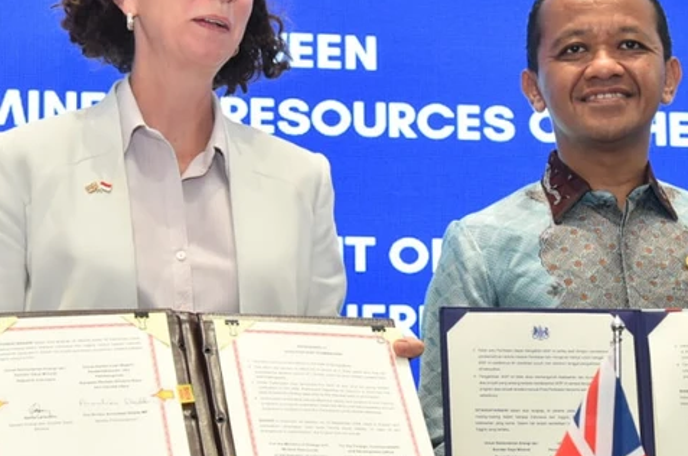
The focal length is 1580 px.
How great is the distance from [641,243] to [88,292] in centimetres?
94

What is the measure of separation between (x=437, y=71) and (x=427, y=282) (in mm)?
537

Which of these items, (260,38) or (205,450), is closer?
(205,450)

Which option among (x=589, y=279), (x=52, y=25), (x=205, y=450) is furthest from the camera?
(x=52, y=25)

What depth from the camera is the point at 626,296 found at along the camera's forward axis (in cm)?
259

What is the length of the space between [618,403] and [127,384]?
2.14 ft

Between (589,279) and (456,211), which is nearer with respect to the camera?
(589,279)

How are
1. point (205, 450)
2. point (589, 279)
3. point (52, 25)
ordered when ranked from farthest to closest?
point (52, 25), point (589, 279), point (205, 450)

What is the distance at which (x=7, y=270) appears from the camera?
7.52 feet

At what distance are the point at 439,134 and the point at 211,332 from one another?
1.87m

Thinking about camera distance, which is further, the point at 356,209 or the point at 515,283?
the point at 356,209

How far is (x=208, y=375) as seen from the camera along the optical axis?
216cm

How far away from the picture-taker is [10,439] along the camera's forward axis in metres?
2.09

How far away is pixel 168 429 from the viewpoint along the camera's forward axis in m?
2.10

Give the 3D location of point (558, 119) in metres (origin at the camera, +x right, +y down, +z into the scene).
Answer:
(0.37, -0.19, 2.76)

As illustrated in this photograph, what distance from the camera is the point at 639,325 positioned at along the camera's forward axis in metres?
2.38

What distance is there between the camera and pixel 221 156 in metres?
2.44

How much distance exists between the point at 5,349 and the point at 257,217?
44cm

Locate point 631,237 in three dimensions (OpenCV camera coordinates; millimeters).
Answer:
(483, 16, 2660)

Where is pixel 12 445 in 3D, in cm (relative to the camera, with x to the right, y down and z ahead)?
(-44, 29, 208)

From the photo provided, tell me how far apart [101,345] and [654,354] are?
82cm

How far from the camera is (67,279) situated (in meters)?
2.29

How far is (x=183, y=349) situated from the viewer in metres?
2.18
